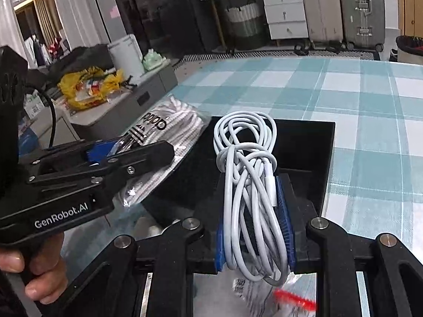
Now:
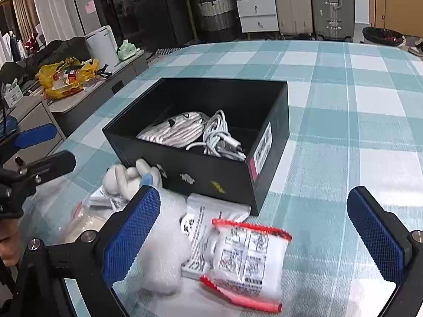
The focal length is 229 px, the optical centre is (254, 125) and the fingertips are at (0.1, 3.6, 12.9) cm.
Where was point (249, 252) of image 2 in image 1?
out of view
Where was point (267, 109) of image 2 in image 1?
[323, 163]
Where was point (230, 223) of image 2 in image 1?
[292, 298]
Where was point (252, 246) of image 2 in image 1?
out of view
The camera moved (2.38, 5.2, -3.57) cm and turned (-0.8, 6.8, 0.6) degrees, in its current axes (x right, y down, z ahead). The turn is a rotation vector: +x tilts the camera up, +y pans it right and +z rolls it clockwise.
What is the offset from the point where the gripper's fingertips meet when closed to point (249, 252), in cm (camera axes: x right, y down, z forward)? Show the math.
Same point in image 1: out of view, so can't triangulate
Depth by eye ≈ 14.1 cm
Right of the camera ≈ -0.3 cm
Down from the camera ≈ 8.8 cm
From the fingertips = (right, down, depth) − fingertips = (-0.3, 8.8, 14.1) − (0.1, 3.6, 12.9) = (-0.4, 5.2, 1.2) cm
Between the fingers? no
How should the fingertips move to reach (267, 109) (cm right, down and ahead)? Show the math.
Same point in image 1: (323, 163)
Lens distortion: small
Corrected for the turn = (323, 163) rotated by (0.8, -6.8, -0.6) degrees = (294, 158)
Parallax in y = 158 − 109 = 49 px
Pixels from centre = 158 − 125 = 33 px
Depth = (focal length × move down − pixels from centre × move ahead) / parallax = (229 × 5.2 − 33 × (-3.57)) / 49 = (1190.8 − (-117.81)) / 49 = 1308.61 / 49 = 26.7 cm
Right of the camera = (x − centre x) × depth / focal length = (267 − 254) × 26.7 / 229 = 1.5 cm
Down from the camera = (y − centre y) × depth / focal length = (109 − 125) × 26.7 / 229 = -1.9 cm
From the fingertips = (right, down, depth) − fingertips = (1.5, -1.9, 26.7) − (0.1, 3.6, 12.9) = (1.4, -5.5, 13.8) cm
Between the fingers? no
